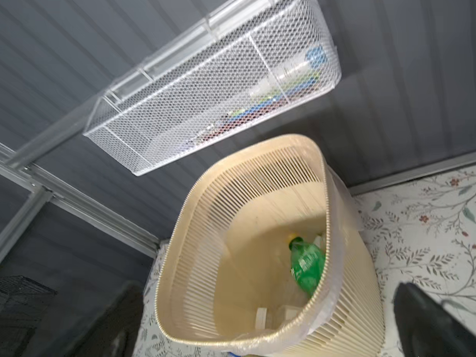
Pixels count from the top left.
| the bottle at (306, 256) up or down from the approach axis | down |
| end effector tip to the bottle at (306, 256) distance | 0.392 m |
